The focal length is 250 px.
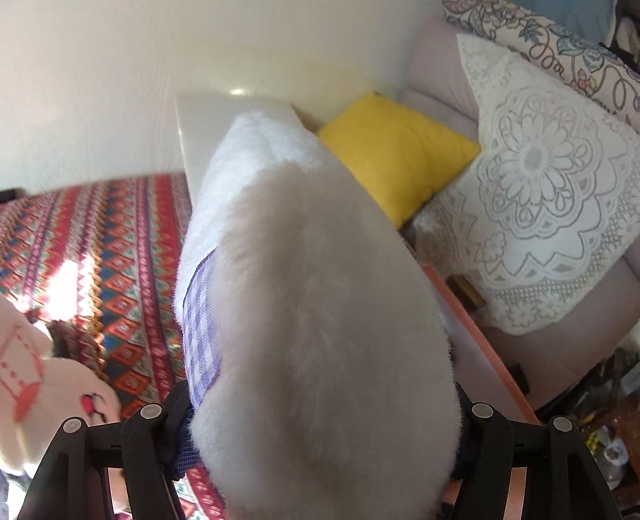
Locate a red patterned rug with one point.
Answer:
(100, 256)

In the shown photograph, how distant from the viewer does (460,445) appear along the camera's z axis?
0.053m

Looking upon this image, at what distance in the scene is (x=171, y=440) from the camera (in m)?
0.057

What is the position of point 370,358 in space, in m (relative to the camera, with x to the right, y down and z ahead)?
(0.012, 0.022, 0.060)

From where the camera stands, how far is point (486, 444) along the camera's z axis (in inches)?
1.84

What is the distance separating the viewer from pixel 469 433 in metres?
0.057

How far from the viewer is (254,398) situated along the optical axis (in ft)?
0.166

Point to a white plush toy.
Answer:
(312, 320)

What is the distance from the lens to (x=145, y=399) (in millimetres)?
194

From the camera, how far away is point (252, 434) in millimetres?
47

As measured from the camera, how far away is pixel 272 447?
4.6cm
